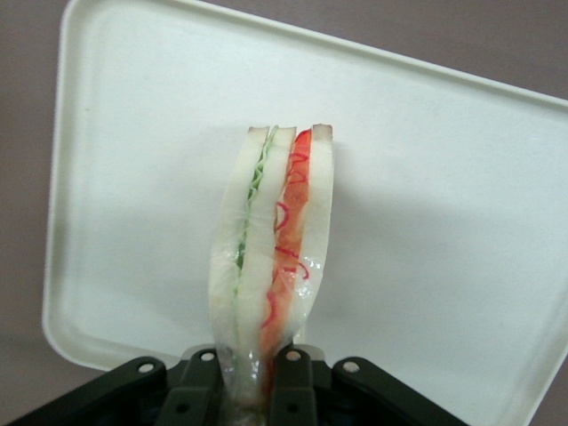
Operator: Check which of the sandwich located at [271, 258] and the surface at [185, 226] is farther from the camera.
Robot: surface at [185, 226]
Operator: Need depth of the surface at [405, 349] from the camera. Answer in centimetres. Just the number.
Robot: 26
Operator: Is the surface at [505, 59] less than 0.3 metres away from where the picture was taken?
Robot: yes
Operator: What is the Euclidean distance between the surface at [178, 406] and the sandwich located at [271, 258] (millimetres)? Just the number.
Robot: 60
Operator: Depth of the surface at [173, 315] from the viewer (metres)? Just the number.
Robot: 0.26
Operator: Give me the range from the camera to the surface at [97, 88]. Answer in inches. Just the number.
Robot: 9
